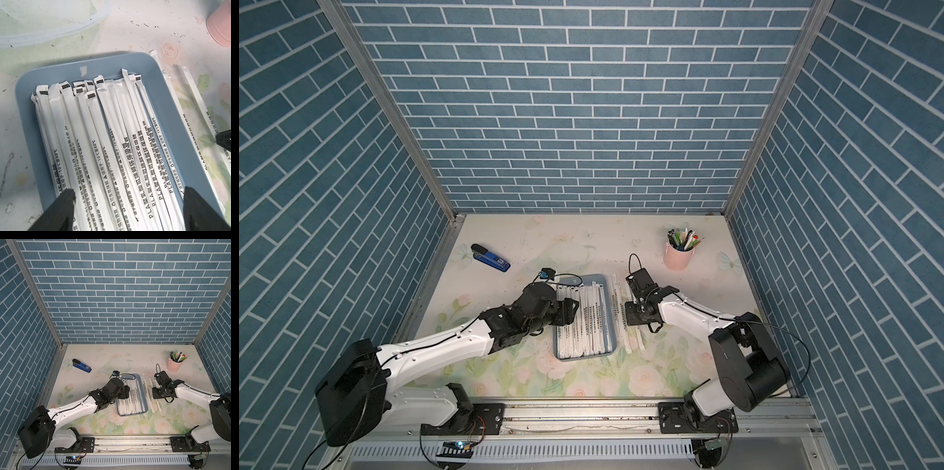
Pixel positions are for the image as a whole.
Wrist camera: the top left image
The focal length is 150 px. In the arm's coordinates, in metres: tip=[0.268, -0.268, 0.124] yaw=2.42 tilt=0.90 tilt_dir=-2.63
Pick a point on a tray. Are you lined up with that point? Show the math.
Tray: at (24, 107)
Spot straight below the gripper: (95, 178)
Error right in the picture: about -0.084 m
Error up in the picture: about 0.068 m
Picture right, in the arm's axes = (cos(yaw), sin(yaw)) = (cos(2.42), sin(2.42)) = (-0.751, 0.661)
Picture up, in the arm's axes = (-sin(yaw), cos(yaw)) = (-0.661, -0.751)
Move = error right * picture right + error up * picture up = -0.084 * (-0.751, 0.661) + 0.068 * (-0.661, -0.751) = (0.018, -0.107) m
Target = tip + move = (0.268, -0.268) + (0.018, -0.107) = (0.286, -0.375) m
Distance to move = sqrt(0.018^2 + (-0.107)^2) = 0.109 m
Lined up (within 0.02 m)? 0.109 >= 0.02, so no
